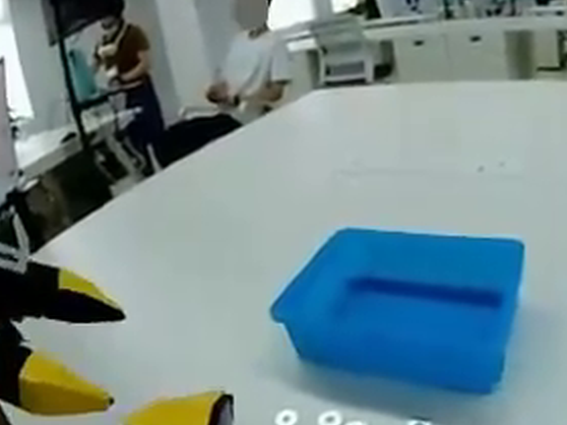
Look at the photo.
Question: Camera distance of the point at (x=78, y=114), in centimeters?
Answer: 172.2 cm

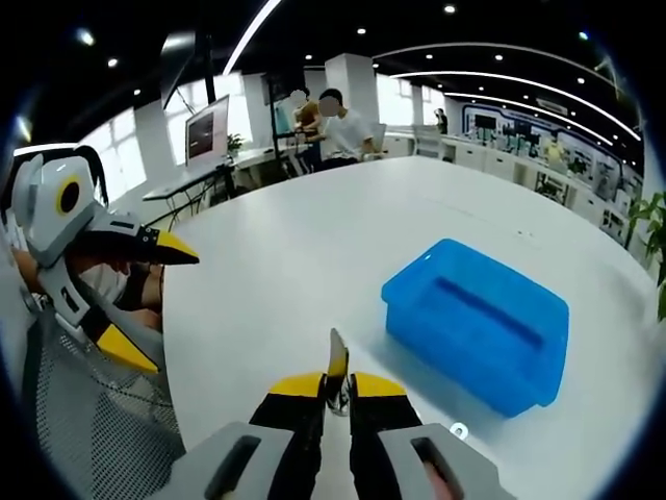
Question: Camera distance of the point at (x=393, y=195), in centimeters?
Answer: 49.4 cm

